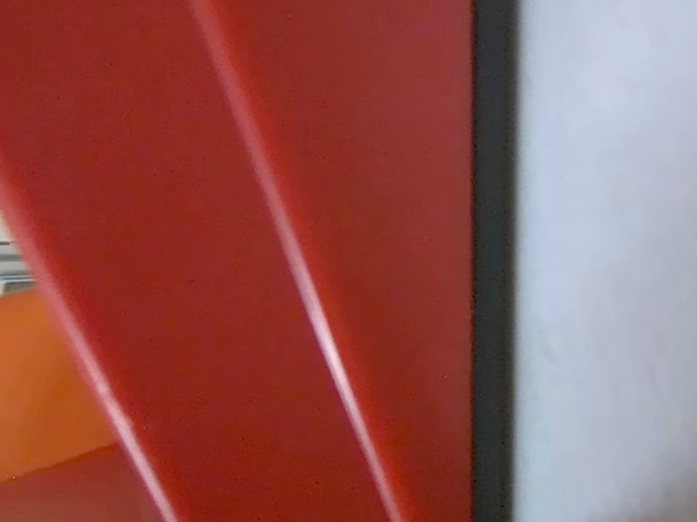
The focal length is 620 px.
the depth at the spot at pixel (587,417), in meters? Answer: 0.066 m
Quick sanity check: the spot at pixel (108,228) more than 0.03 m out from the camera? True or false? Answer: true
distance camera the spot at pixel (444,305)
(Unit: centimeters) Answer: 7.7 cm
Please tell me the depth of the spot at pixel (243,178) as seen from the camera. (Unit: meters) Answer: 0.069 m
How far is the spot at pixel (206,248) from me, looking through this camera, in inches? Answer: 2.7 in
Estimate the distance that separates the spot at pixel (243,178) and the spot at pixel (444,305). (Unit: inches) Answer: 1.1 in
